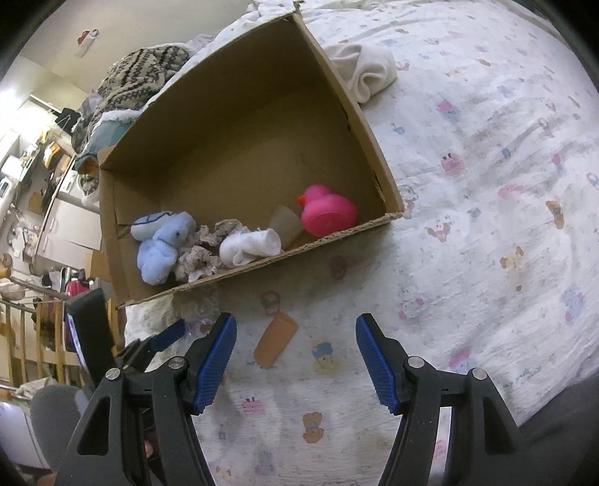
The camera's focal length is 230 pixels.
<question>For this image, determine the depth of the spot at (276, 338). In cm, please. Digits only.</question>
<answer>19.7</answer>
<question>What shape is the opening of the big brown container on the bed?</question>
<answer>Roughly rectangular</answer>
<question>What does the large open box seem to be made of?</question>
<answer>It seems to be made of brown cardboard.</answer>
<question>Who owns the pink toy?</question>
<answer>Can't tell from the photo</answer>
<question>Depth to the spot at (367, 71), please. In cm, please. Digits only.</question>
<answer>17.9</answer>
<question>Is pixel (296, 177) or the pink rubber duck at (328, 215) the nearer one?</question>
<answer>pink rubber duck at (328, 215)</answer>
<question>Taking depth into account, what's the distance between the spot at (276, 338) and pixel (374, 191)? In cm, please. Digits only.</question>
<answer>15.7</answer>
